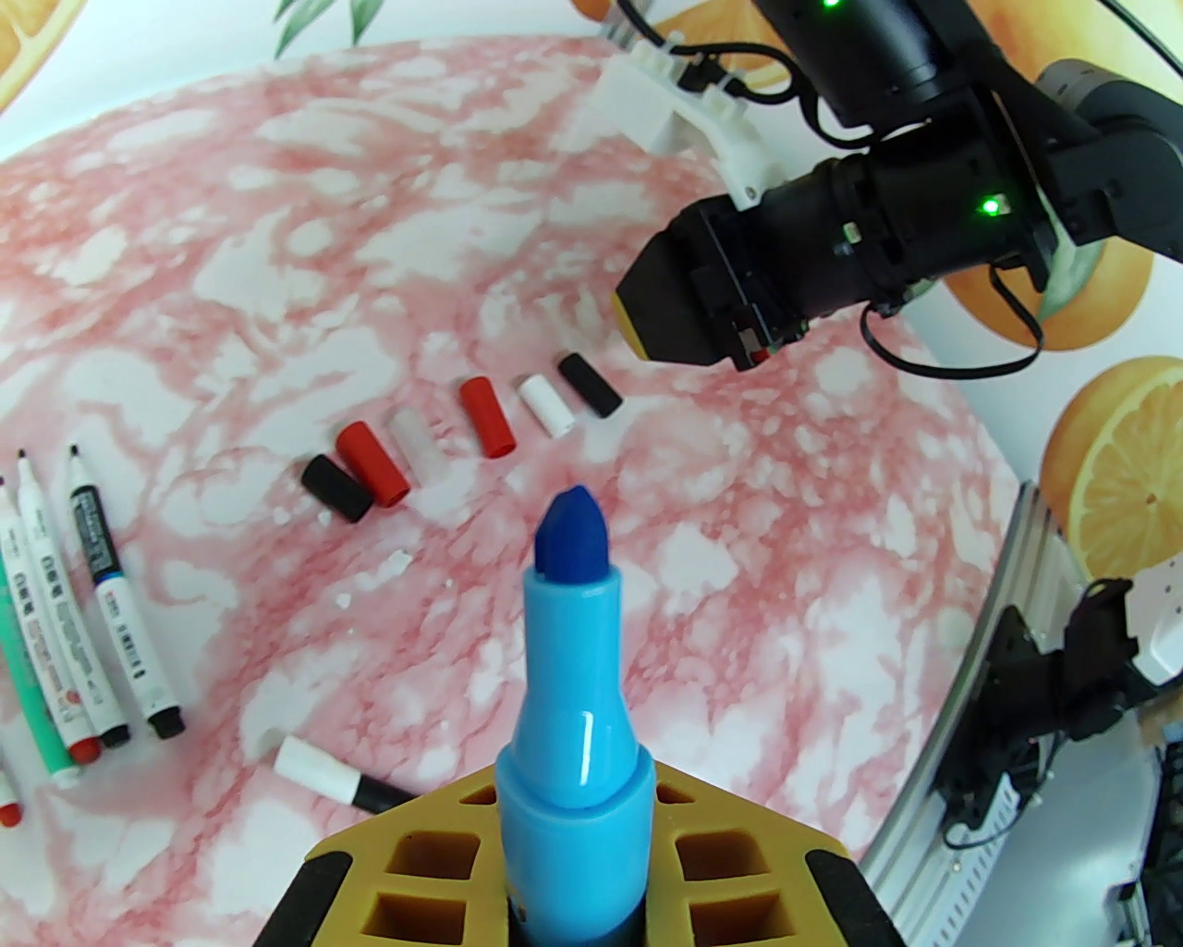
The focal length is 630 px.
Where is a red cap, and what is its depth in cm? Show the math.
Location: (478, 396)
Edge pixels: (471, 379), (503, 455)
Apparent span = sqrt((503 - 471)**2 + (455 - 379)**2) = 82 px
Actual span ~ 4.0 cm
Distance = focal length * actual span / apparent span = 630 * 4.0 / 82 = 30.7 cm
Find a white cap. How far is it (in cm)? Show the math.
Location: (540, 396)
Edge pixels: (526, 378), (567, 432)
Apparent span = sqrt((567 - 526)**2 + (432 - 378)**2) = 68 px
Actual span ~ 3.4 cm
Distance = focal length * actual span / apparent span = 630 * 3.4 / 68 = 31.5 cm
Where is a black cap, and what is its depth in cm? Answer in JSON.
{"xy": [166, 721], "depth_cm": 17.6}
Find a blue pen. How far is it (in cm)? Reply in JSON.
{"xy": [577, 780], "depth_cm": 4.8}
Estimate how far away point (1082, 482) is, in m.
0.502
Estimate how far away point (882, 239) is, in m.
0.188
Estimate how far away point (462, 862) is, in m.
0.066
